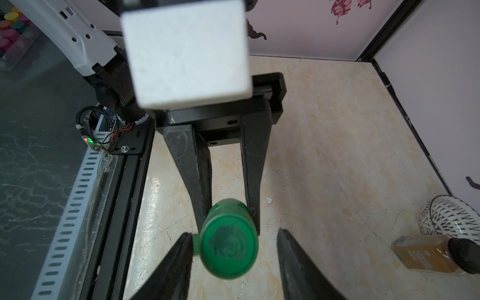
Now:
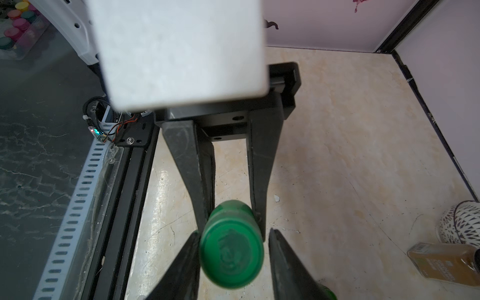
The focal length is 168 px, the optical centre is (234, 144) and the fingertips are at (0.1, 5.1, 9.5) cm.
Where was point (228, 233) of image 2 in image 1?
[225, 227]
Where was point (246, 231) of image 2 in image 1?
[242, 224]
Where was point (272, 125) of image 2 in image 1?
[263, 125]
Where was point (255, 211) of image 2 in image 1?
[249, 207]
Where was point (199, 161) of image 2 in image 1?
[197, 161]
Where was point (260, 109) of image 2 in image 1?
[251, 113]
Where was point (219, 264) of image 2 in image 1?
[216, 256]
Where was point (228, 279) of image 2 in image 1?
[225, 270]
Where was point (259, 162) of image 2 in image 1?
[252, 160]
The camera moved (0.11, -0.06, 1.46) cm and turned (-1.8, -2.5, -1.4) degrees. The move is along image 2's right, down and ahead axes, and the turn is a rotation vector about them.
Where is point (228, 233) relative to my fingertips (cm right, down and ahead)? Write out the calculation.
Match in image 1: (225, 227)
Lens distortion: small
Corrected for the turn = (225, 227) rotated by (1.8, 2.5, 1.4) degrees = (230, 220)
Parallax in y = 220 − 233 = -13 px
Pixels from centre = 220 − 144 = 76 px
Depth = (focal length × move down − pixels from centre × move ahead) ÷ parallax = (168 × (-0.06) − 76 × 1.46) ÷ (-13) = (-10.08 − 110.96) ÷ (-13) = -121.04 ÷ (-13) = 9.3 cm
Right of the camera ≈ -0.3 cm
Down from the camera ≈ 4.6 cm
Offset = (right, down, depth) − fingertips = (-0.3, 4.6, 9.3) − (0.1, 5.1, 9.5) = (-0.4, -0.5, -0.2) cm
Would the fingertips close on that exact spot? yes
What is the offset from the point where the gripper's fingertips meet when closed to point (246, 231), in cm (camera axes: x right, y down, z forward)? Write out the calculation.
Match in image 1: (242, 224)
Lens distortion: small
Corrected for the turn = (242, 224) rotated by (1.8, 2.5, 1.4) degrees = (247, 218)
Parallax in y = 218 − 231 = -13 px
Pixels from centre = 218 − 144 = 74 px
Depth = (focal length × move down − pixels from centre × move ahead) ÷ parallax = (168 × (-0.06) − 74 × 1.46) ÷ (-13) = (-10.08 − 108.04) ÷ (-13) = -118.12 ÷ (-13) = 9.1 cm
Right of the camera ≈ 0.7 cm
Down from the camera ≈ 4.4 cm
Offset = (right, down, depth) − fingertips = (0.7, 4.4, 9.1) − (0.1, 5.1, 9.5) = (0.6, -0.7, -0.4) cm
Would the fingertips close on that exact spot? yes
